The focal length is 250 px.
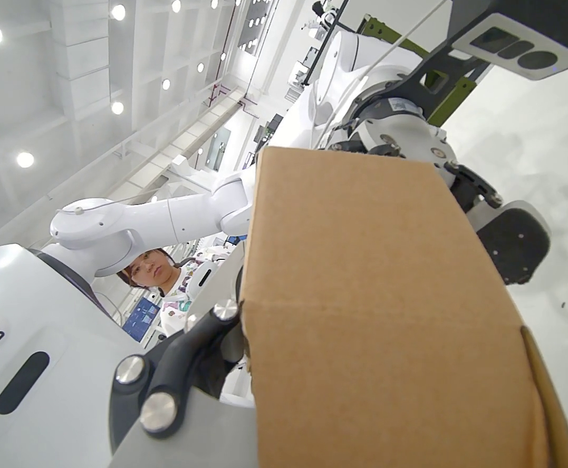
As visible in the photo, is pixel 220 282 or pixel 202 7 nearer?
pixel 220 282

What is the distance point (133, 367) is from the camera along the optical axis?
0.07 metres

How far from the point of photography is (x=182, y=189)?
555.9 centimetres

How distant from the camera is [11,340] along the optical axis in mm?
236

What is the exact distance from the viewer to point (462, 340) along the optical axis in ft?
0.21

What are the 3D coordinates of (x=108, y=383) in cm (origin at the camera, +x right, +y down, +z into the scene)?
(-23.4, 19.9, 31.1)

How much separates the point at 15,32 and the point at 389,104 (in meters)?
5.12

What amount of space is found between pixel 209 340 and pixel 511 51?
7.61 inches

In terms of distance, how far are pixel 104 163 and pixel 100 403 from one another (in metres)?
5.47

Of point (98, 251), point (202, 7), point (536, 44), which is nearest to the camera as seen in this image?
point (536, 44)

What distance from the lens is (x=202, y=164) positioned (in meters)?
5.99

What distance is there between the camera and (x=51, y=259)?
34.5 centimetres

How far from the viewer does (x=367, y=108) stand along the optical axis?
0.21 m

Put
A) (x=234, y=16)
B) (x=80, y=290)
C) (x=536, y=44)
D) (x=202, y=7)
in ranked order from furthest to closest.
(x=234, y=16)
(x=202, y=7)
(x=80, y=290)
(x=536, y=44)

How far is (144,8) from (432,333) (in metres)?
5.68

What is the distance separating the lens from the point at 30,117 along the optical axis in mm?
3376

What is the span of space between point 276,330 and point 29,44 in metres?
5.27

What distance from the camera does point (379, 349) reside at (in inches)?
2.51

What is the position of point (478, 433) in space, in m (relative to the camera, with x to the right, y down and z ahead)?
(0.046, 0.048, 0.057)

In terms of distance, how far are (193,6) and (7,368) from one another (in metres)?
6.38

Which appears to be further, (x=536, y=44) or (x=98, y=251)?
(x=98, y=251)

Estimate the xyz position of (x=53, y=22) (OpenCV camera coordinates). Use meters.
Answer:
(-3.285, -3.032, 3.072)

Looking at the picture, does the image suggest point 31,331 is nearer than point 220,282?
No
